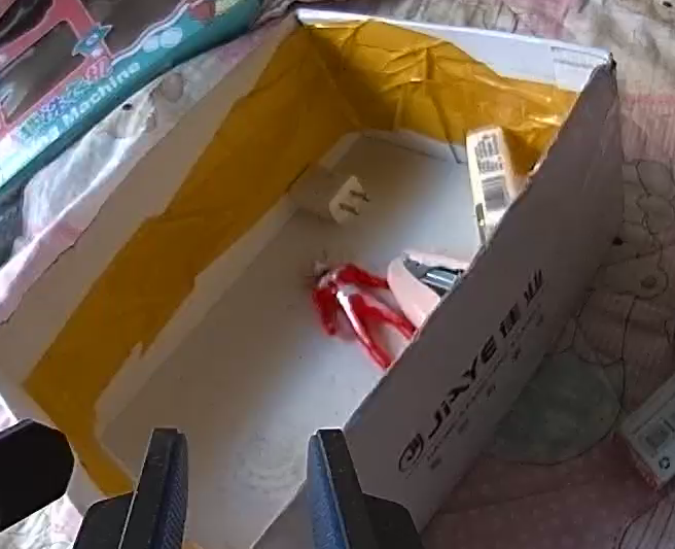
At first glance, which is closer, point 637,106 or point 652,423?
point 652,423

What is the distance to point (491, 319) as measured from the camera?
9.99 inches

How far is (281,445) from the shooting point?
35.5cm

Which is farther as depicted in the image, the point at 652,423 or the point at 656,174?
the point at 656,174

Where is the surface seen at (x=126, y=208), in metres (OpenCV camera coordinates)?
(-0.128, -0.041, 0.369)

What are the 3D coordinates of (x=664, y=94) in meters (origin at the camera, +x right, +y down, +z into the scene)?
(0.237, -0.126, 0.398)

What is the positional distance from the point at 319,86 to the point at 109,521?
15.57 inches

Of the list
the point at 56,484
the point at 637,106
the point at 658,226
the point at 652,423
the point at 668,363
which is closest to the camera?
the point at 56,484

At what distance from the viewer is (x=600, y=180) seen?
0.299 meters

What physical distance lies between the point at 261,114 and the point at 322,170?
6.3cm

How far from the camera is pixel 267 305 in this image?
42.4cm

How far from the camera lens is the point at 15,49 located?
65.0 cm

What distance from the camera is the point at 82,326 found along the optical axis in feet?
1.221

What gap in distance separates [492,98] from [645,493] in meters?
0.231

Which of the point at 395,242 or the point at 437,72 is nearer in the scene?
the point at 437,72

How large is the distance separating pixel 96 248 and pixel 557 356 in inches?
10.74

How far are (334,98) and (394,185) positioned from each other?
0.081 m

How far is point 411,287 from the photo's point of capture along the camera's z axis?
14.22 inches

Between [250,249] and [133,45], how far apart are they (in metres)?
0.298

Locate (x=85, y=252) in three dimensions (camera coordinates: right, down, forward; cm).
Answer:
(-14.9, -1.3, 35.7)

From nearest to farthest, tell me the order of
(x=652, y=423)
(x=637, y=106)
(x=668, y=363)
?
(x=652, y=423), (x=668, y=363), (x=637, y=106)

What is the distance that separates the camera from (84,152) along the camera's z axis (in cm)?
57.7

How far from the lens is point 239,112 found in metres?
0.406
